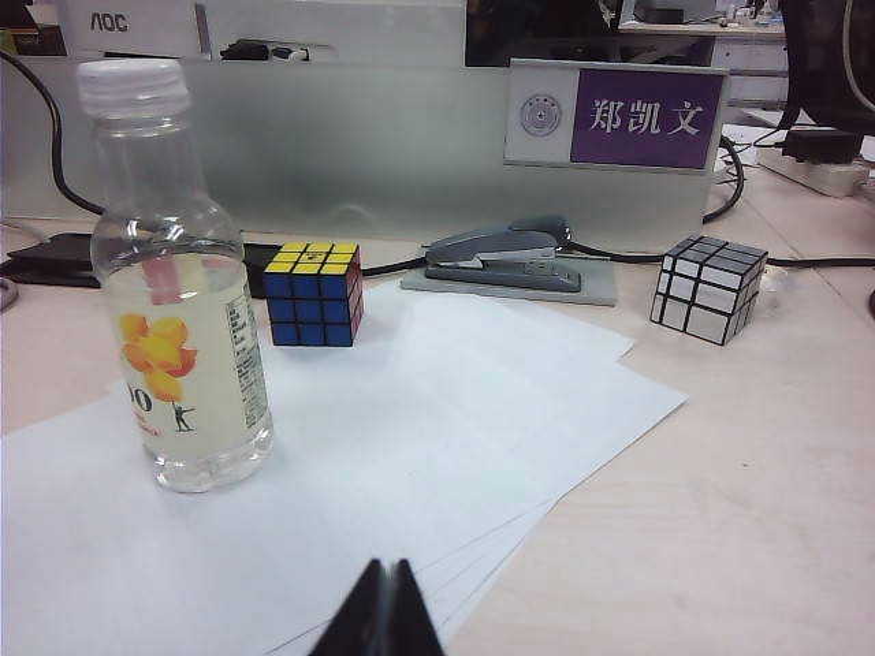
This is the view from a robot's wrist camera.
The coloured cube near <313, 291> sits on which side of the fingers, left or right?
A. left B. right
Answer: A
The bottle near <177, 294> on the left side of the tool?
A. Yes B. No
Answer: A
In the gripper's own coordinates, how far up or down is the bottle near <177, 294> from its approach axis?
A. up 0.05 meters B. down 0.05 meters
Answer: B
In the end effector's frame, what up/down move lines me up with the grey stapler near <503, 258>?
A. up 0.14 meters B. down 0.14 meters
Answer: B
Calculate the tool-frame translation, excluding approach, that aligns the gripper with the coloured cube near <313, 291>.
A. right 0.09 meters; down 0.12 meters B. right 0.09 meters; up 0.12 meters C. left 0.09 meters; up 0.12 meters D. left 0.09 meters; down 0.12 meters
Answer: D
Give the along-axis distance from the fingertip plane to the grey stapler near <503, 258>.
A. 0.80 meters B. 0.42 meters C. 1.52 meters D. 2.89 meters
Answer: B
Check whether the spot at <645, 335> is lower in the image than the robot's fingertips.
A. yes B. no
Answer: B
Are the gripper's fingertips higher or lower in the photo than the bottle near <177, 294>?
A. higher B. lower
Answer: B
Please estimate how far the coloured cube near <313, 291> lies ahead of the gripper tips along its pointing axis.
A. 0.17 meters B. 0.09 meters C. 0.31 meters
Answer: C
